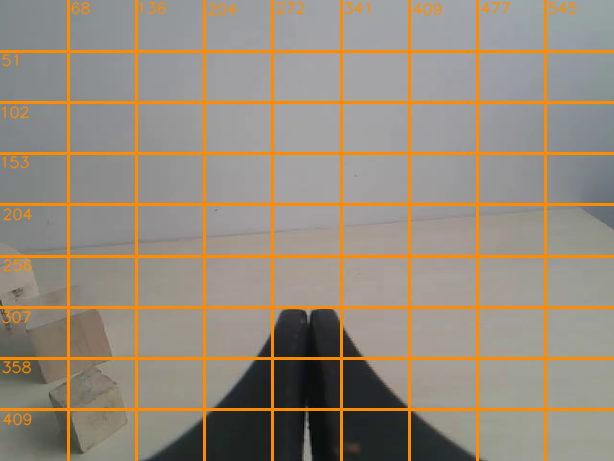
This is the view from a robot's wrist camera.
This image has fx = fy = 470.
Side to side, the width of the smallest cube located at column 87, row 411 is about 5.3 cm.
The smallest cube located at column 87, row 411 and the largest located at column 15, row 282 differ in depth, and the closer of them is the smallest cube.
